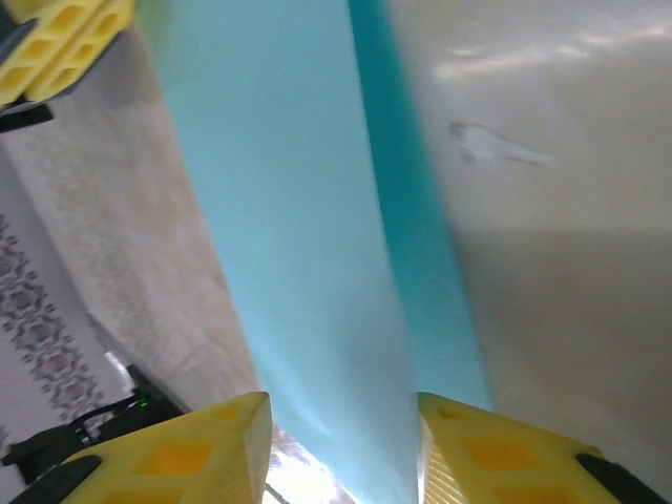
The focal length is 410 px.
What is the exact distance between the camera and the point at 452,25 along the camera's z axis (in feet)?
0.215

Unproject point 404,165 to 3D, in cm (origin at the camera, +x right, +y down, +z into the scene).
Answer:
(1.4, -1.9, 8.4)

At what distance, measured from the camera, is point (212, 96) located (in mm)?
124

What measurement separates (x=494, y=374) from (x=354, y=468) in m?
0.100

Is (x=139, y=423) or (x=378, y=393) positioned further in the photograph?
(x=139, y=423)

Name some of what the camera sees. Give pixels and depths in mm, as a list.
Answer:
- paper (295, 210): 118 mm

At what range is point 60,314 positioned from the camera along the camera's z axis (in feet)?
2.135

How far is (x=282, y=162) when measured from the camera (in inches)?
4.44

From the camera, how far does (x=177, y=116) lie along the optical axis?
5.76 inches

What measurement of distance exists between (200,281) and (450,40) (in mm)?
169

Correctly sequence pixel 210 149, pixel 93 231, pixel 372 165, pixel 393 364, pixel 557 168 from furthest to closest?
pixel 93 231 > pixel 210 149 > pixel 393 364 > pixel 372 165 > pixel 557 168

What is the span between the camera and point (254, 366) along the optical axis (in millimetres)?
200

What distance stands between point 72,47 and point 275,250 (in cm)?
8.3

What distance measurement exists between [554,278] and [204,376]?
0.259 m

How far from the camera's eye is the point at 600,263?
6.5cm

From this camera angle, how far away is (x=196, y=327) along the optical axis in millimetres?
243

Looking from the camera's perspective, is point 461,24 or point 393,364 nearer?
point 461,24

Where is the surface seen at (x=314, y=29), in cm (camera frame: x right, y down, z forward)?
(-0.5, -4.7, 8.6)
